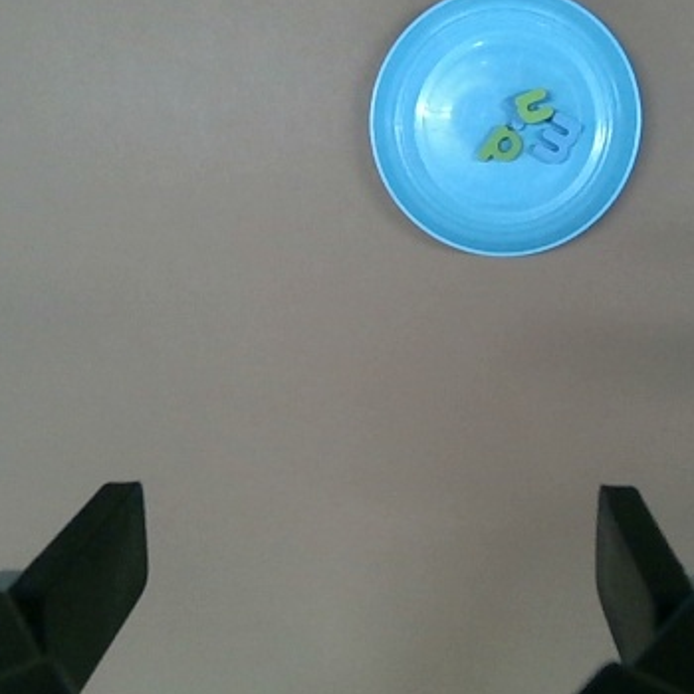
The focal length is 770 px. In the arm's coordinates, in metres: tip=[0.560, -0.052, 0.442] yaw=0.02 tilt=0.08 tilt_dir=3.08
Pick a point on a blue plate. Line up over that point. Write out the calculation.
Blue plate: at (433, 171)
Where the gripper would land: (449, 270)
Error right in the picture ≈ -0.010 m
Error up in the picture ≈ 0.078 m
Picture right, in the arm's axes = (cos(yaw), sin(yaw)) = (cos(0.02), sin(0.02)) = (1.000, 0.020)
Picture up, in the arm's axes = (-sin(yaw), cos(yaw)) = (-0.020, 1.000)
Move = error right · picture right + error up · picture up = -0.010 · (1.000, 0.020) + 0.078 · (-0.020, 1.000) = (-0.012, 0.078) m
New position = tip + move = (0.560, -0.052) + (-0.012, 0.078) = (0.548, 0.026) m
Length of the move = √((-0.012)² + 0.078²) = 0.079 m
Already lined up (within 0.02 m)? 0.079 ≥ 0.02, so no
